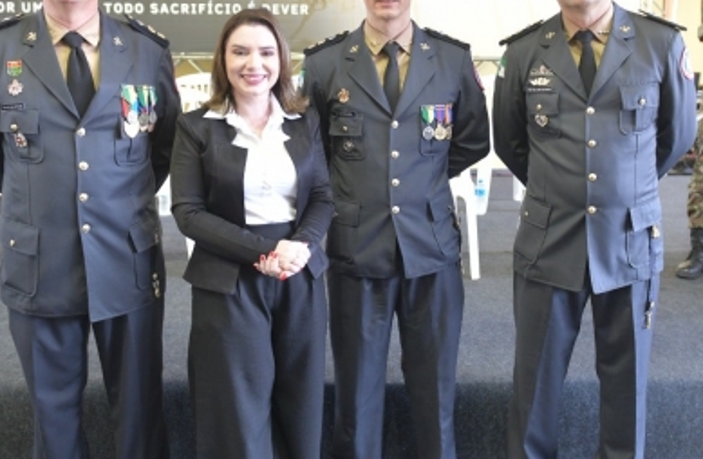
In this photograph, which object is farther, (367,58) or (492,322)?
(492,322)

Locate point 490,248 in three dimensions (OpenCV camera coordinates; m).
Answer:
(0.77, 0.10, 4.14)

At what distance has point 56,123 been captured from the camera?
5.97 feet

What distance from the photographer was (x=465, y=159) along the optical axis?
2121 mm

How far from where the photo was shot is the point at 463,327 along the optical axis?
293cm

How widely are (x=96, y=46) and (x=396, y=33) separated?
2.50ft

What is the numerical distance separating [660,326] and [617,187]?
45.3 inches

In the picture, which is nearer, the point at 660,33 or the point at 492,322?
the point at 660,33

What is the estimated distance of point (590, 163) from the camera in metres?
1.93

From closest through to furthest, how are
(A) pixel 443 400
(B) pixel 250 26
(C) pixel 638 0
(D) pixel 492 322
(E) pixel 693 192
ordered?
(B) pixel 250 26 → (A) pixel 443 400 → (D) pixel 492 322 → (E) pixel 693 192 → (C) pixel 638 0

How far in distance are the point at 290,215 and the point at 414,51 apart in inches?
21.7

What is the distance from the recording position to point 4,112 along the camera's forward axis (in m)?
1.84

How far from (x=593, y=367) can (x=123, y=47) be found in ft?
5.79

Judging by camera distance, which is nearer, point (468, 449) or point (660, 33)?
point (660, 33)

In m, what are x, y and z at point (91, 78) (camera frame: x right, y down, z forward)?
(-0.64, -0.37, 1.86)

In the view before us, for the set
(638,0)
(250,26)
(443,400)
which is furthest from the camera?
(638,0)

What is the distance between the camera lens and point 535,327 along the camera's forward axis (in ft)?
6.77

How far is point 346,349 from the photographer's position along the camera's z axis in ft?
6.67

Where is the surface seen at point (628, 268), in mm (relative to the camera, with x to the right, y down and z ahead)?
(732, 102, 1978)

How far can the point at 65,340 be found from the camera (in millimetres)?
1931

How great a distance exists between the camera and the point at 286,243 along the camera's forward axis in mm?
1752

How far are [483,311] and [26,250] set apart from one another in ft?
6.12

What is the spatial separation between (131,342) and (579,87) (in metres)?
1.32
